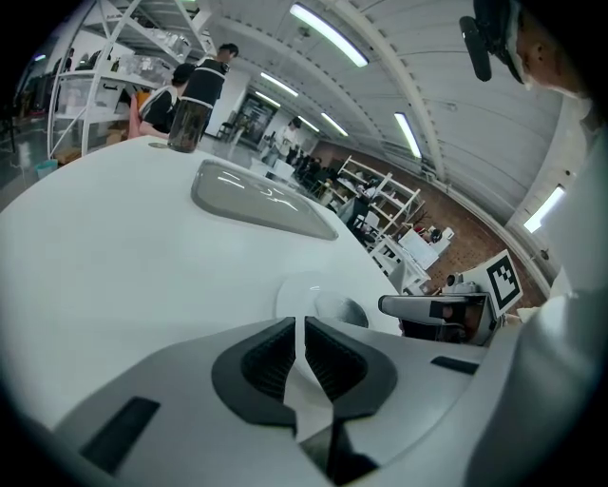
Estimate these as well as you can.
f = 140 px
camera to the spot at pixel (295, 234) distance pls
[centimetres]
29.8 cm.
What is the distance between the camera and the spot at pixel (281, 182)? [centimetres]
266.0 cm.
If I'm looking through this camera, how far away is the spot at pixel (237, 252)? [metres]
0.172 m.
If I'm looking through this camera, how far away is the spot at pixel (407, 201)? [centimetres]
319.6 cm.
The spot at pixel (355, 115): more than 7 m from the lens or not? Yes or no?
No.
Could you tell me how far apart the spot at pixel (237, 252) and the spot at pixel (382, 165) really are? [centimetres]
532.8 cm.
